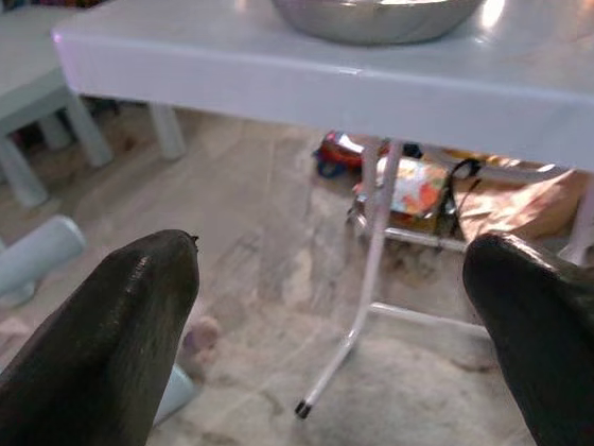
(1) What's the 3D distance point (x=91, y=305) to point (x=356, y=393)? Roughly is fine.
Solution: 916 mm
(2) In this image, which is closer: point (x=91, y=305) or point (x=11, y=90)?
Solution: point (x=91, y=305)
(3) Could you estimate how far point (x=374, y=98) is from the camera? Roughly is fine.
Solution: 254 mm
